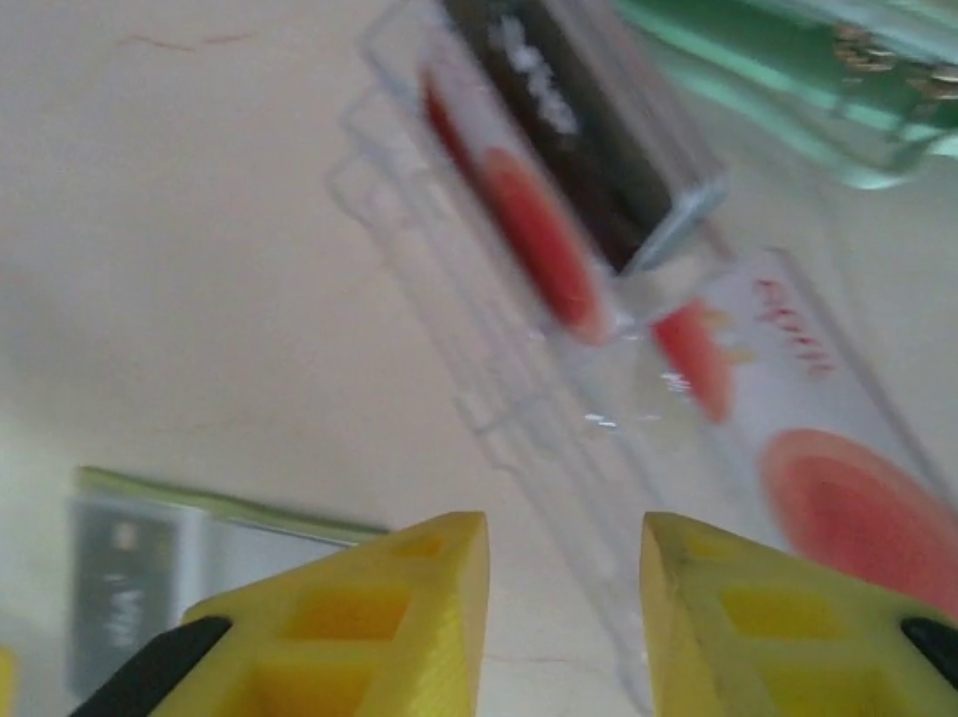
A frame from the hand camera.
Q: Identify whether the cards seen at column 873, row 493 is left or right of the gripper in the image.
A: right
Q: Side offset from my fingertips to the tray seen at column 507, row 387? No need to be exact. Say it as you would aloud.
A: two centimetres left
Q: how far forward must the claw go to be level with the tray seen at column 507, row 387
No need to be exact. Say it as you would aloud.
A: thirteen centimetres
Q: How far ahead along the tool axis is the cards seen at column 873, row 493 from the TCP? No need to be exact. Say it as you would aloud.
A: two centimetres
